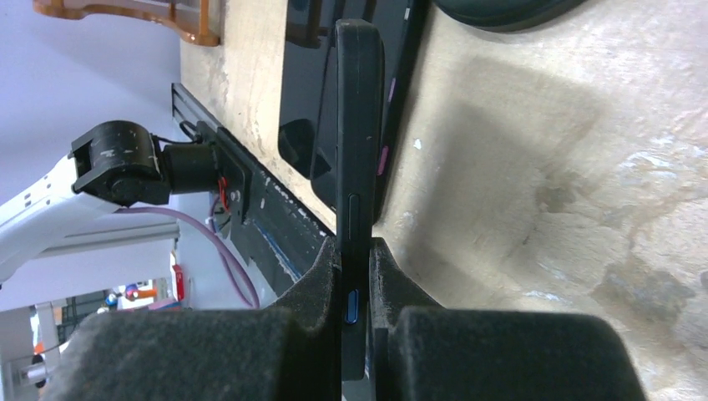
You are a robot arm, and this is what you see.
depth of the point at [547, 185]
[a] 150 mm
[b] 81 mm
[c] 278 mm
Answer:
a
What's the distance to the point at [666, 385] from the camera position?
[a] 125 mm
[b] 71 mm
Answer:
a
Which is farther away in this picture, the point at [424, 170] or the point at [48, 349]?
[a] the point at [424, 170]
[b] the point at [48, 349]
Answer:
b
